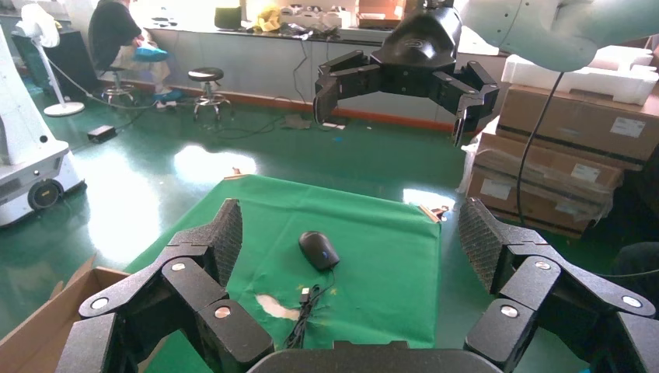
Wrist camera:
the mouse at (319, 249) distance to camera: 67.8 centimetres
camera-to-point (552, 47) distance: 56.5 centimetres
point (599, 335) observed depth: 9.4 centimetres
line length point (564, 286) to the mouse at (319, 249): 59.0 centimetres
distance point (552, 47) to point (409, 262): 46.4 centimetres
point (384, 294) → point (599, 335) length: 56.0 centimetres
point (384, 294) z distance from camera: 63.2 centimetres
